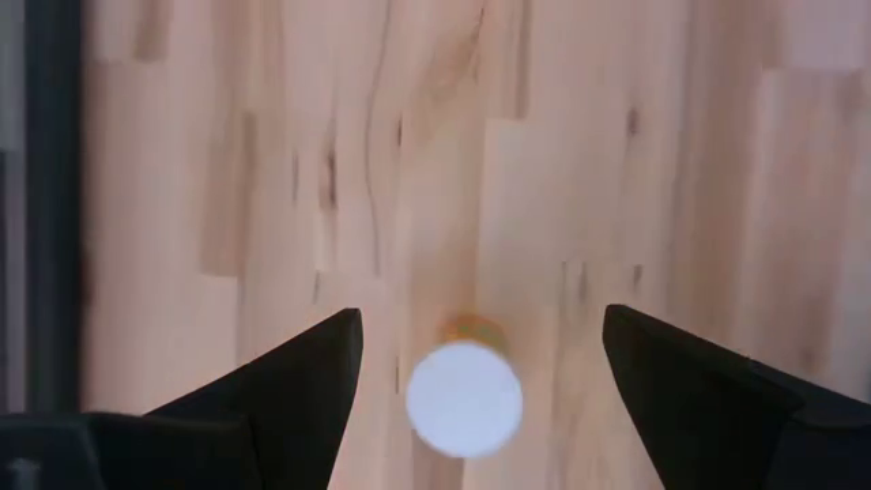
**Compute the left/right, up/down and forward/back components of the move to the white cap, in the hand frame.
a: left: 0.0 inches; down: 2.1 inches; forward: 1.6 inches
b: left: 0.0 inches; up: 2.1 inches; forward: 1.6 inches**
a

